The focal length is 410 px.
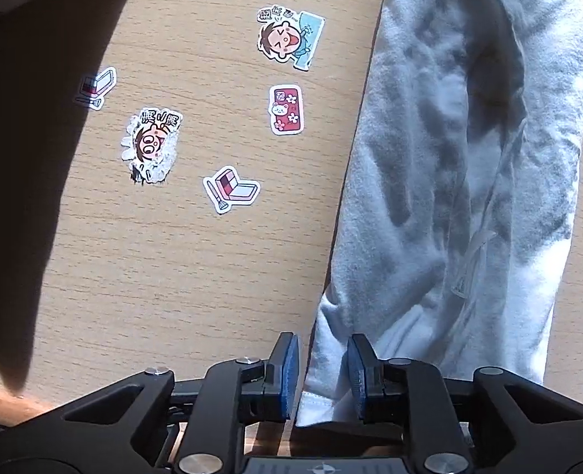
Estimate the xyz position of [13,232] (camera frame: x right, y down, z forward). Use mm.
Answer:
(-109, -2, 135)

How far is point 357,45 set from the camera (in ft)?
0.482

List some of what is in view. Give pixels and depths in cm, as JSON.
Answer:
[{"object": "white shirt", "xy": [470, 126], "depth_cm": 15.2}]

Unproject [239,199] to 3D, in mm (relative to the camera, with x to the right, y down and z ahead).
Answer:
(-18, -13, 143)

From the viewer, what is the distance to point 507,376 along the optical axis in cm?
8.3

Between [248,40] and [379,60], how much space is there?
50 millimetres

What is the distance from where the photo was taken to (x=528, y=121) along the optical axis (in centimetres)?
15.4

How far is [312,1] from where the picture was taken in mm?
144

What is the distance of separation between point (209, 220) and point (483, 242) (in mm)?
106

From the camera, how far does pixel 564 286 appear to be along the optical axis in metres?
0.155

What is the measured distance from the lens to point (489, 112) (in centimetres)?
15.4

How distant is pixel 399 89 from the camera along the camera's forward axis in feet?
0.470

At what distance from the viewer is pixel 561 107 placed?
15.3 cm

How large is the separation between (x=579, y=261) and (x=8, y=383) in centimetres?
25.8

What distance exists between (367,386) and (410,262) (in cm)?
6.1
